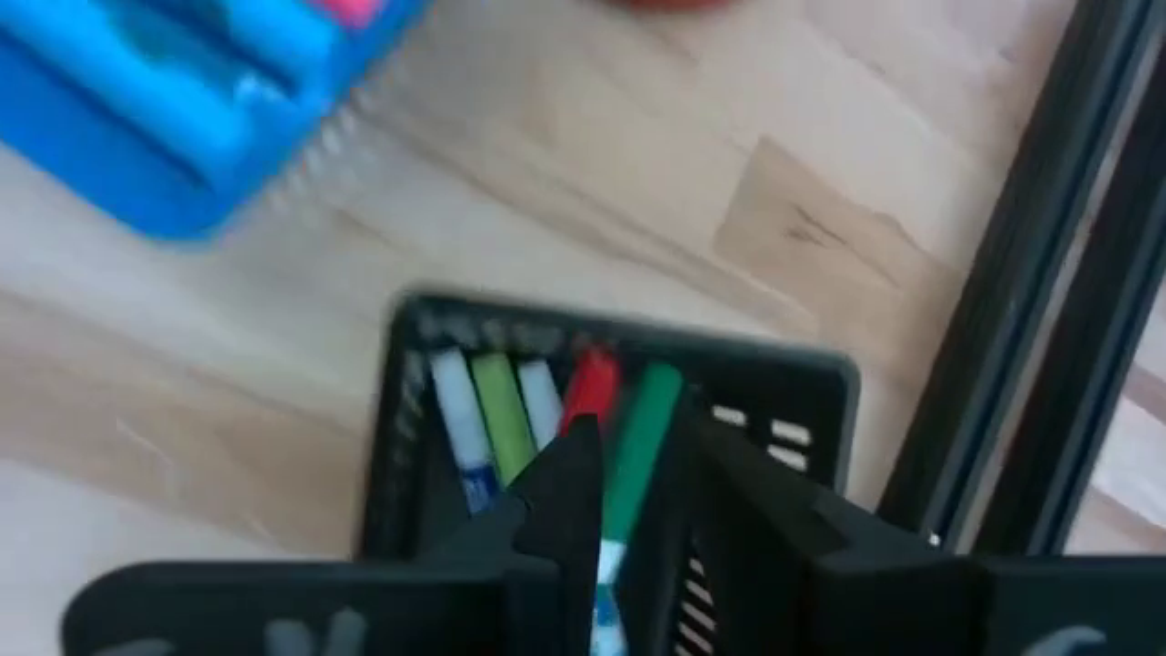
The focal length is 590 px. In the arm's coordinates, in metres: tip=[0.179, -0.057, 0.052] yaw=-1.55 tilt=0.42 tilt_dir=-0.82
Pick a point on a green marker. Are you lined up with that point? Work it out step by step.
Green marker: at (636, 454)
Where the gripper would land: (580, 396)
Gap right in the image ≈ 0.016 m
Gap up in the image ≈ -0.016 m
Image right, in the arm's axes = (cos(yaw), sin(yaw)) = (cos(-1.55), sin(-1.55)) = (0.021, -1.000)
Image up, in the arm's axes = (-sin(yaw), cos(yaw)) = (1.000, 0.021)
Move = gap right * image right + gap up * image up = 0.016 * (0.021, -1.000) + (-0.016) * (1.000, 0.021) = (-0.016, -0.016) m
Goal = tip + move = (0.179, -0.057) + (-0.016, -0.016) = (0.163, -0.073) m
Distance to move = sqrt((-0.016)^2 + (-0.016)^2) = 0.023 m
Lined up (within 0.02 m)? 0.023 >= 0.02, so no
